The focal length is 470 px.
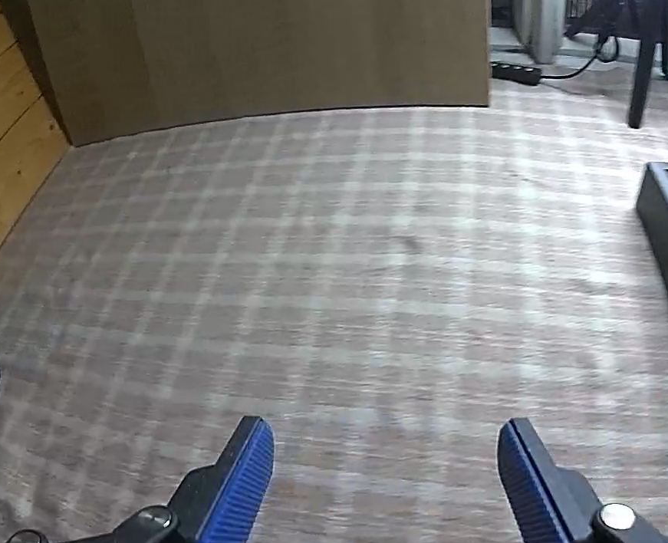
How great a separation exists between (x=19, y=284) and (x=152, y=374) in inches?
9.27

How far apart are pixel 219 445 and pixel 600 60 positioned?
0.59 meters

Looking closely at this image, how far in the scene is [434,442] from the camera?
251 mm

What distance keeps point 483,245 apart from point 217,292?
0.663 feet

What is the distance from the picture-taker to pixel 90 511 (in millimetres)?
257

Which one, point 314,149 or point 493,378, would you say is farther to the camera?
point 314,149

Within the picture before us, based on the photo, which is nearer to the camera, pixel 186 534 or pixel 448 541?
pixel 186 534

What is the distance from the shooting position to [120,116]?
1.821 feet

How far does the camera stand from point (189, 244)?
39.4 cm

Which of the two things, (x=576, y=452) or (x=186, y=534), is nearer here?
(x=186, y=534)

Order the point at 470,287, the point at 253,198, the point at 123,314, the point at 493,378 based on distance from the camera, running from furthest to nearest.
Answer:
the point at 253,198
the point at 123,314
the point at 470,287
the point at 493,378

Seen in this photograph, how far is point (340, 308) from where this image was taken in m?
0.32

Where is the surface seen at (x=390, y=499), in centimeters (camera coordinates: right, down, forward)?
(2.9, 12.4, 23.5)

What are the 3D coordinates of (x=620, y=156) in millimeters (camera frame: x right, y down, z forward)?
(261, -111, 370)

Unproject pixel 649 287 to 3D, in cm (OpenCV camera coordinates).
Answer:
(22.2, 0.9, 28.1)

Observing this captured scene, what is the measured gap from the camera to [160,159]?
0.50m

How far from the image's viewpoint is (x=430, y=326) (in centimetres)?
30.0

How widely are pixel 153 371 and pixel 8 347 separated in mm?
187

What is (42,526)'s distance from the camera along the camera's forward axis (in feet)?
0.83

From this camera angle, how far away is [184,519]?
74 millimetres

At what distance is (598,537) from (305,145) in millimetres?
430

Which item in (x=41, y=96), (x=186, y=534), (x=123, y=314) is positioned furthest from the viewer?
(x=41, y=96)

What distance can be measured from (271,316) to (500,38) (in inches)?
17.65
